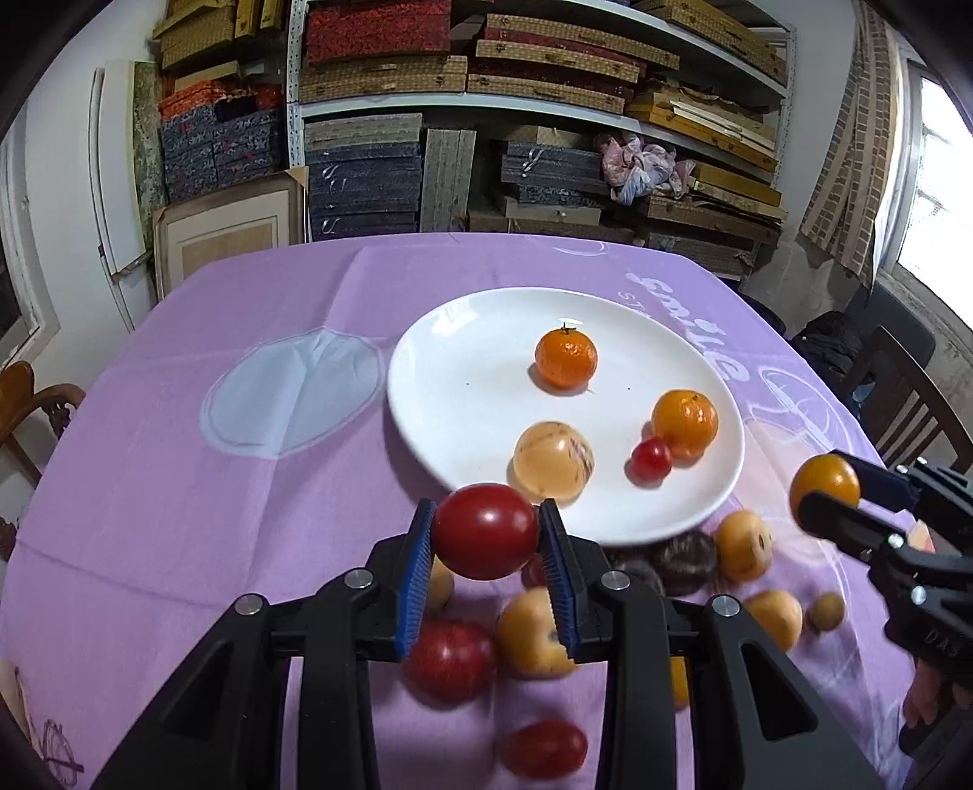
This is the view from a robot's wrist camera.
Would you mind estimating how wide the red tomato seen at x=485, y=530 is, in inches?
Roughly 1.2 inches.
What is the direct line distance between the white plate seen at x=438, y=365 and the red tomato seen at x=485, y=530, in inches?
Looks like 7.8 inches.
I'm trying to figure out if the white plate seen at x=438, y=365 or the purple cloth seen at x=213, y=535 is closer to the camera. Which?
The purple cloth, by the look of it.
